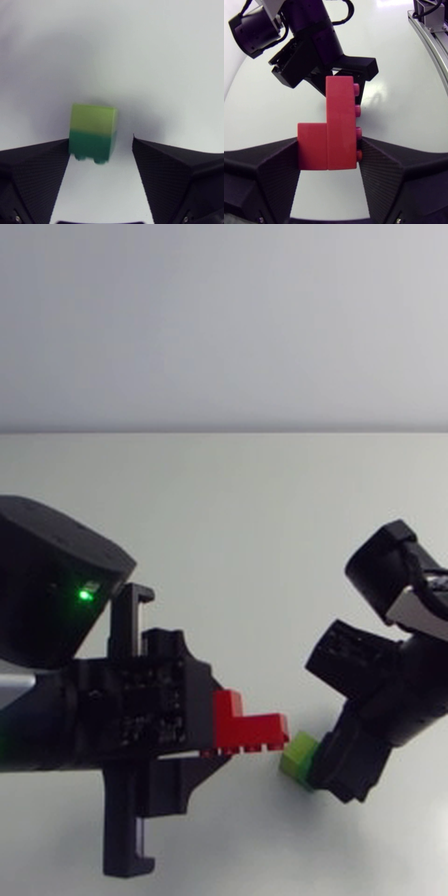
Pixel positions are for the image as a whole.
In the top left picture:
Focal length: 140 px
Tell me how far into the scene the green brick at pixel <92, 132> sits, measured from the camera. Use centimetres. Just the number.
10.3

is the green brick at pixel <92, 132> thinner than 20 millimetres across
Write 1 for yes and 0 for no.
0

